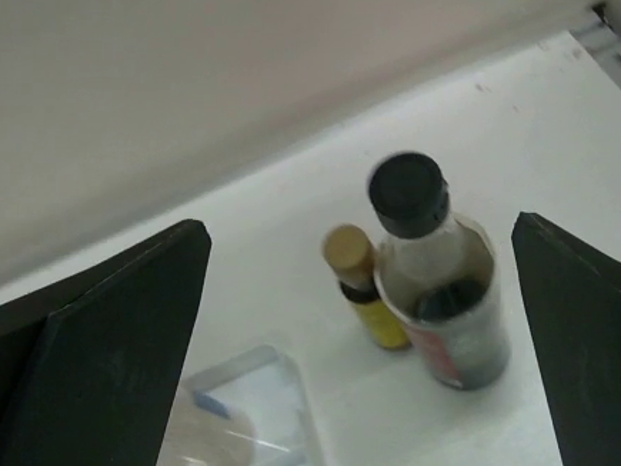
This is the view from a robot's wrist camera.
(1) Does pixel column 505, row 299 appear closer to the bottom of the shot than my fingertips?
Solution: yes
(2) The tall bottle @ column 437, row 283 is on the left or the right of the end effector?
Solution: right
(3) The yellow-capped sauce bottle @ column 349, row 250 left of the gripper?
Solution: yes
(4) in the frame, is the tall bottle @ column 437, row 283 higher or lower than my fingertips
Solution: lower
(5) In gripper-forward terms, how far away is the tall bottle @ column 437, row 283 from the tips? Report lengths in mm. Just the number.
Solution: 47
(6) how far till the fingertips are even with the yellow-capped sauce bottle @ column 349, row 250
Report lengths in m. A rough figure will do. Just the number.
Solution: 0.09
